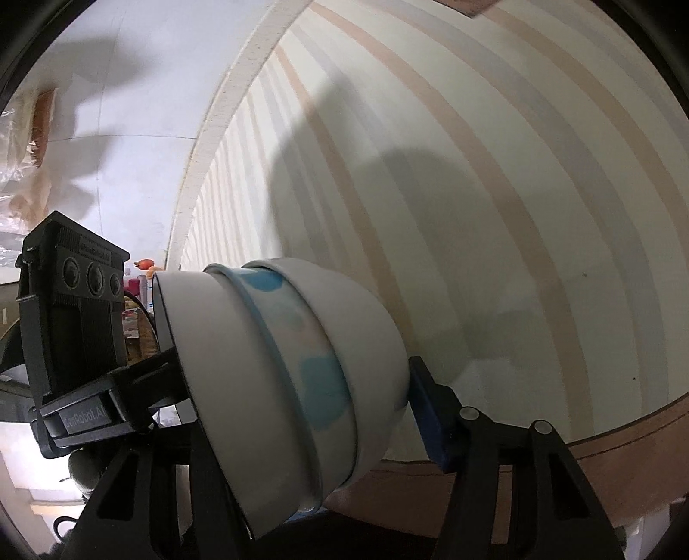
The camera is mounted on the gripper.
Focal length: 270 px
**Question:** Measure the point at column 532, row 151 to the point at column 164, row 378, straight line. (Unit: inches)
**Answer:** 6.5 inches

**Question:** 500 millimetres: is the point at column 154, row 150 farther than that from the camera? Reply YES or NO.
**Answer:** NO

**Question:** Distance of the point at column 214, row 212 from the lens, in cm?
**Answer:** 36.1 centimetres

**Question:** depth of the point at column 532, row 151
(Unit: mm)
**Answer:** 78 millimetres

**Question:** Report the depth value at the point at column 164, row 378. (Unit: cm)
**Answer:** 7.3 centimetres

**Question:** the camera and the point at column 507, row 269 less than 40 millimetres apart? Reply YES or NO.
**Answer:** NO

